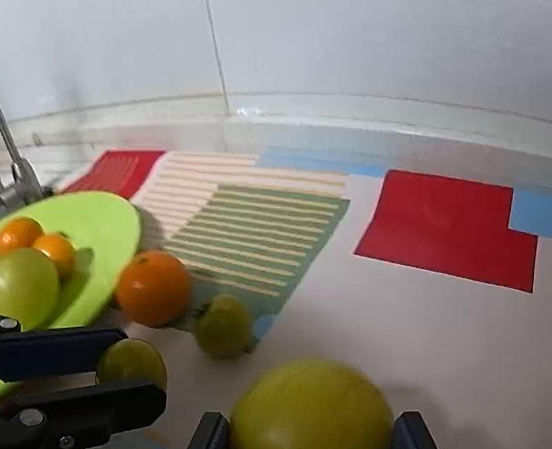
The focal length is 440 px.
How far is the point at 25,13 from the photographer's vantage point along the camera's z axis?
1.360 ft

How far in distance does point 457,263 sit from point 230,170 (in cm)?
19.4

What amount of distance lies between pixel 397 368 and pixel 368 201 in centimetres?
13.0

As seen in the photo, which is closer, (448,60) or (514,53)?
(514,53)

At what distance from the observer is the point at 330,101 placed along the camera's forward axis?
1.058 feet

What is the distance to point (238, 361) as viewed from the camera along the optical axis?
0.655ft

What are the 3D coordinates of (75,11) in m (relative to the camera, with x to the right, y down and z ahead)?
(-0.207, -0.228, 0.383)

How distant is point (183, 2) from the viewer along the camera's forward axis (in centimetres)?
32.9

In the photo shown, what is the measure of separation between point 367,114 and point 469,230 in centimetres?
11.7

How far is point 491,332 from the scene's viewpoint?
7.40 inches

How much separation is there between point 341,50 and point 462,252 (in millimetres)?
164

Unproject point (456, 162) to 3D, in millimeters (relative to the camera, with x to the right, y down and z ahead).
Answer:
(121, -46, 281)

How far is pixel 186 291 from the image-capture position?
22.5 centimetres

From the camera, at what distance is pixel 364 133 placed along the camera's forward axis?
1.007ft

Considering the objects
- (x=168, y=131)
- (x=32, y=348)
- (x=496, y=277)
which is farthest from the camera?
(x=168, y=131)

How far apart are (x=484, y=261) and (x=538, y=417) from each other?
10.1 centimetres

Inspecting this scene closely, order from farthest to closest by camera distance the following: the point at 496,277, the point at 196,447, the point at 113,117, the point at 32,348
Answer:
the point at 113,117 → the point at 496,277 → the point at 32,348 → the point at 196,447

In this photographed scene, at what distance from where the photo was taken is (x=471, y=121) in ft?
0.900

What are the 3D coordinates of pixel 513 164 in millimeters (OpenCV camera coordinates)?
(154, -46, 259)

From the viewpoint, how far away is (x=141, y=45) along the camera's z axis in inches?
14.70

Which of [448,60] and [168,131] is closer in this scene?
[448,60]

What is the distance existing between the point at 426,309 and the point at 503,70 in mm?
167

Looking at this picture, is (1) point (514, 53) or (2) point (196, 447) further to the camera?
(1) point (514, 53)
